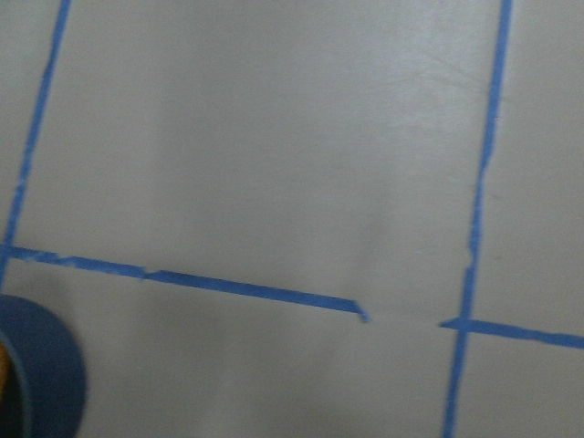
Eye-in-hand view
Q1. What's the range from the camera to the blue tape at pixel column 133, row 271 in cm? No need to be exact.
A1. 36 cm.

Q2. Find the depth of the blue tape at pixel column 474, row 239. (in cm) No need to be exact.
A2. 35 cm.

